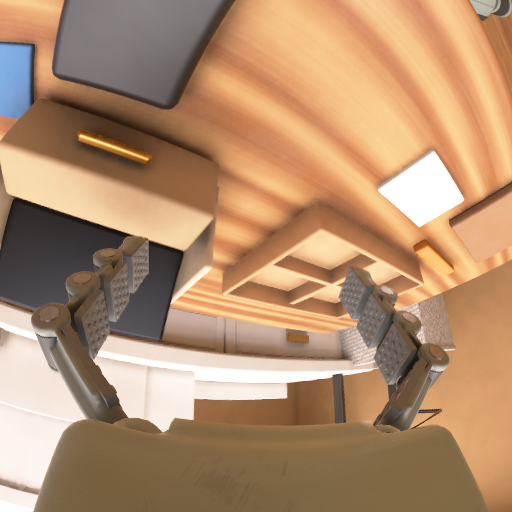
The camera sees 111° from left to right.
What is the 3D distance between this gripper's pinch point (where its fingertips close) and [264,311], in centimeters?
38.9

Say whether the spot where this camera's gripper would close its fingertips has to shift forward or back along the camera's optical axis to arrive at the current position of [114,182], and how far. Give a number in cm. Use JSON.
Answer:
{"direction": "back", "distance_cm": 1.9}

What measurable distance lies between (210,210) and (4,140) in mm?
141

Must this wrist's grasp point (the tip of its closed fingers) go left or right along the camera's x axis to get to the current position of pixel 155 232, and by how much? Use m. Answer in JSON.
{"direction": "left", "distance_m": 0.065}

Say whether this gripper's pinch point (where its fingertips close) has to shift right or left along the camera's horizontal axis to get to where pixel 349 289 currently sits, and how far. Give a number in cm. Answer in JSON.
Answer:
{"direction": "right", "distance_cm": 5.8}

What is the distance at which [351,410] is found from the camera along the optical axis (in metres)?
2.21

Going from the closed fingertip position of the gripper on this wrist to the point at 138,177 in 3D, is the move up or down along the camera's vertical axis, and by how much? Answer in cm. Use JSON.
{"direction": "up", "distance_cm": 5.4}

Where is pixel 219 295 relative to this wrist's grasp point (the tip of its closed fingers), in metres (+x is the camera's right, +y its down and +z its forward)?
(-0.058, 0.059, 0.294)

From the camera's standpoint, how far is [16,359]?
1.856 feet

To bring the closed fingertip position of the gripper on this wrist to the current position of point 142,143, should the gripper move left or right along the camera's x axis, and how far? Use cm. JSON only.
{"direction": "left", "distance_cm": 7.1}

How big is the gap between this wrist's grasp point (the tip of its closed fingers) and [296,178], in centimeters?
10.5

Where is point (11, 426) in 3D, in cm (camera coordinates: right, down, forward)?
(-79.1, 55.2, 46.0)

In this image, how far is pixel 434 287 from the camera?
449mm

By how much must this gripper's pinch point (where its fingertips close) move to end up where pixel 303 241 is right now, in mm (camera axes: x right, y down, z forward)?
(47, -21, 88)

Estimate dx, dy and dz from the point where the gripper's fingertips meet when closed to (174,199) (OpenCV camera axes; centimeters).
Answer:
(-4.5, -4.1, 0.0)

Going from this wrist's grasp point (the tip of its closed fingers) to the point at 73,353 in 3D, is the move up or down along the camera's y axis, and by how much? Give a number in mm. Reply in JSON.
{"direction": "down", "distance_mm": 20}

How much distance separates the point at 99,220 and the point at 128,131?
0.208ft

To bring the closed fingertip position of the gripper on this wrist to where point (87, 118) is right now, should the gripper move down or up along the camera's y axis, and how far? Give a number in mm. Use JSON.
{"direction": "up", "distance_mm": 98}

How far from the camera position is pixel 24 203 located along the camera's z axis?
0.516ft
